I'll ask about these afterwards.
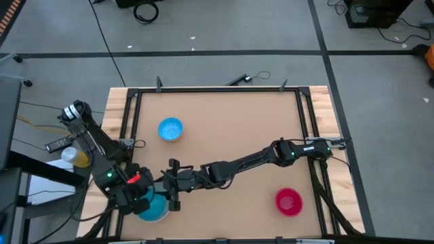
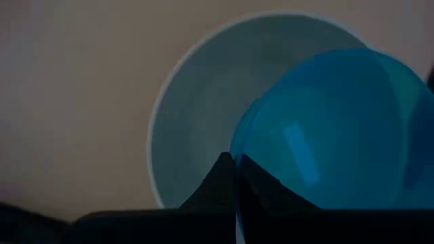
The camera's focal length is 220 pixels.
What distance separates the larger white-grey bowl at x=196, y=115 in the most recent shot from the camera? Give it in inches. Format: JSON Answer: {"estimate_in": 8.0}
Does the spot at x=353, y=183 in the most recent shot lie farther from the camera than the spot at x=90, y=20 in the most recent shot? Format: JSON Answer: {"estimate": false}
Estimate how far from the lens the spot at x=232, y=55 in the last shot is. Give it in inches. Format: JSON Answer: {"estimate_in": 7.3}
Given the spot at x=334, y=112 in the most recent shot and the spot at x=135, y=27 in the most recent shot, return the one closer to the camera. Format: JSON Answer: {"estimate": "spot at x=334, y=112 in the most recent shot"}
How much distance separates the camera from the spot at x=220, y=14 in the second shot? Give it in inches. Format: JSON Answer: {"estimate_in": 8.4}
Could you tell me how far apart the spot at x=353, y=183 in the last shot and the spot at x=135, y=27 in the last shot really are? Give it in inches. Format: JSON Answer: {"estimate_in": 8.6}
